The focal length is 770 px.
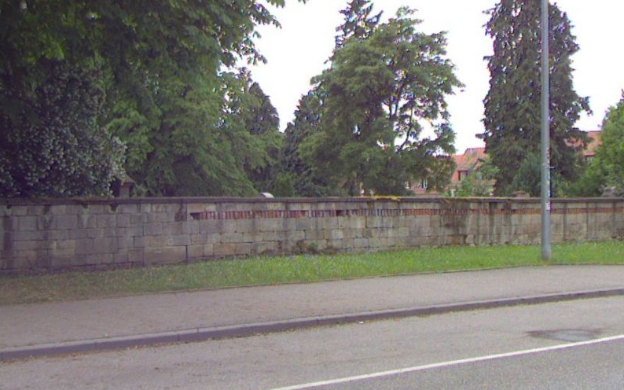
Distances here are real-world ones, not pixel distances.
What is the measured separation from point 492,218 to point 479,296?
1045 centimetres

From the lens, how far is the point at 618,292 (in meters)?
13.2

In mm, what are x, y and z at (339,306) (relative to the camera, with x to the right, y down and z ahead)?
(339, 1428, 10458)

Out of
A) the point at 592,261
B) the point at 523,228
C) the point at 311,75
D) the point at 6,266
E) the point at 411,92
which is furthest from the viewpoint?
the point at 411,92

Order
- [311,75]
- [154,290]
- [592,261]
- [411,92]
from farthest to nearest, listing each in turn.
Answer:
1. [411,92]
2. [311,75]
3. [592,261]
4. [154,290]

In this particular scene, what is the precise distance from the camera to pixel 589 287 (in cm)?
1364

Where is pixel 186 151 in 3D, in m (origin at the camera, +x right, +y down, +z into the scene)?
(-7.31, -2.44, 44.30)

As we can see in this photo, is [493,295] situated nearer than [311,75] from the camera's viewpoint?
Yes

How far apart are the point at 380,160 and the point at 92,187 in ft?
128

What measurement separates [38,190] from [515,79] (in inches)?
1788

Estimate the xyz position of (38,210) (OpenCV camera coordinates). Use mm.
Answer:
(-5053, 270, 13890)

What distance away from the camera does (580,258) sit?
17422 mm

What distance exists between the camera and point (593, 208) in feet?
83.1

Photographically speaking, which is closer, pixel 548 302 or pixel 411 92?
pixel 548 302

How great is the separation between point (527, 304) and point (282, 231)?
23.3 ft

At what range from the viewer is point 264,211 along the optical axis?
56.4 ft

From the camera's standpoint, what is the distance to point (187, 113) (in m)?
37.4

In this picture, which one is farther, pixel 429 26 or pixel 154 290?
pixel 429 26

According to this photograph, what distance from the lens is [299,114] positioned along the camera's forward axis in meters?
70.9

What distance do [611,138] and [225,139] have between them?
17.5m

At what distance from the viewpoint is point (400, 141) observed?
62.1m

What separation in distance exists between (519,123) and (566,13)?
27.6 ft

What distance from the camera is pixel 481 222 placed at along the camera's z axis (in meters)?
21.8
